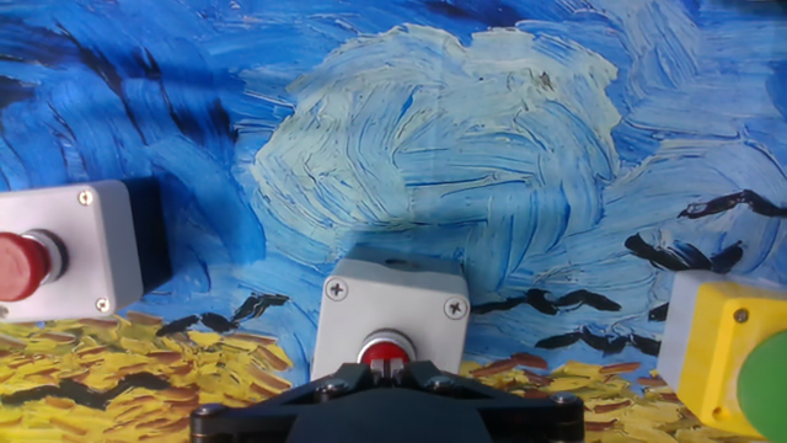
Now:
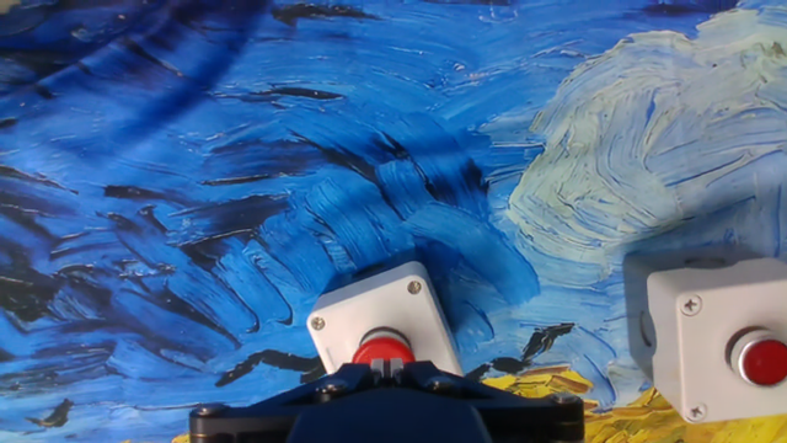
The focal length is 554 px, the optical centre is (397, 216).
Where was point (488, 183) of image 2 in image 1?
[237, 132]
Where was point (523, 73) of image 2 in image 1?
[295, 31]
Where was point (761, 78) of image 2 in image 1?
[523, 104]
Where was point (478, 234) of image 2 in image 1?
[217, 181]
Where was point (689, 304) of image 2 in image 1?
[335, 288]
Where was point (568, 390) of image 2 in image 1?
[268, 365]
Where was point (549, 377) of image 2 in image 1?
[254, 346]
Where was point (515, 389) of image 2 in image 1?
[218, 349]
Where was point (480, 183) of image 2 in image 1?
[229, 129]
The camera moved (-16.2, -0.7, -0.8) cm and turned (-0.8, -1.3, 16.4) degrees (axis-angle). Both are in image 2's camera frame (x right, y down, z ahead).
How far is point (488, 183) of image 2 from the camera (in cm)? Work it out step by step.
Match in image 1: (237, 132)
Lens distortion: small
Corrected for the turn = (237, 132) rotated by (0.8, 1.3, -16.4) degrees = (232, 171)
Parallax in x = 232 - 488 = -256 px
Pixels from centre = 232 - 397 = -165 px
Depth = (focal length · move right - pixels from centre · move ahead) / parallax = (554 · (-16.2) - (-165) · (-0.8)) / (-256) = (-8974.8 - 132) / (-256) = -9106.8 / (-256) = 35.6 cm
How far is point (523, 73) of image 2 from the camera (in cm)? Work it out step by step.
Match in image 1: (295, 31)
Lens distortion: small
Corrected for the turn = (295, 31) rotated by (0.8, 1.3, -16.4) degrees = (258, 58)
Parallax in x = 258 - 523 = -265 px
Pixels from centre = 258 - 397 = -139 px
Depth = (focal length · move right - pixels from centre · move ahead) / parallax = (554 · (-16.2) - (-139) · (-0.8)) / (-265) = (-8974.8 - 111.2) / (-265) = -9086 / (-265) = 34.3 cm
